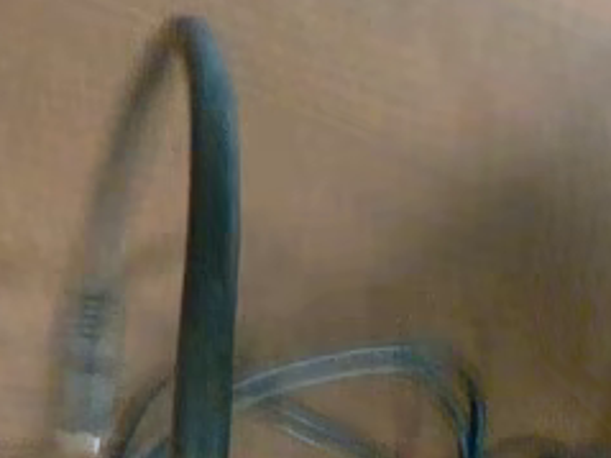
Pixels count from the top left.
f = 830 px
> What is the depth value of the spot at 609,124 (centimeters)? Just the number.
45.3
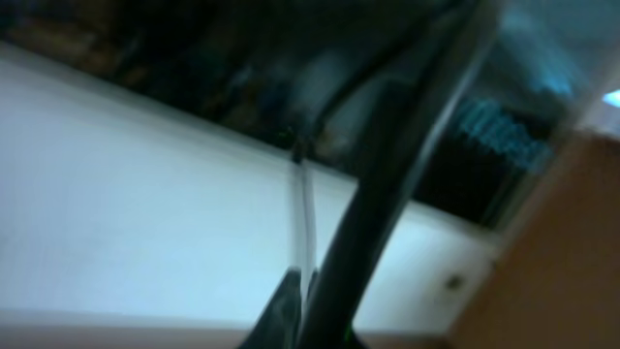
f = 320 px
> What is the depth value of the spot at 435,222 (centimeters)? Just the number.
78.5
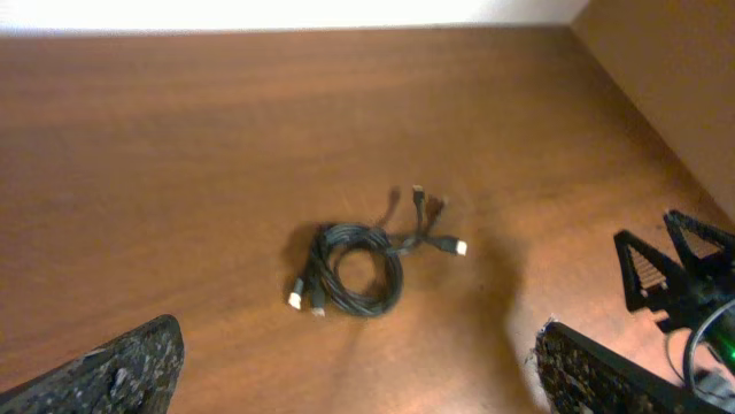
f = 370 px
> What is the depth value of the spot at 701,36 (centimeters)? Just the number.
76.1
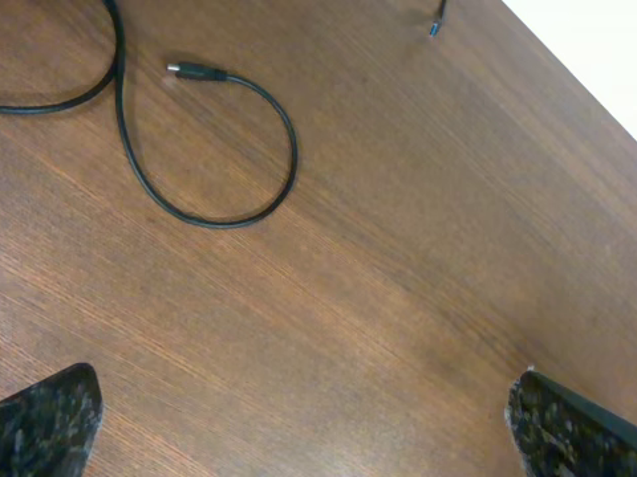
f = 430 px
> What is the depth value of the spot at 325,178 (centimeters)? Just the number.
41.8
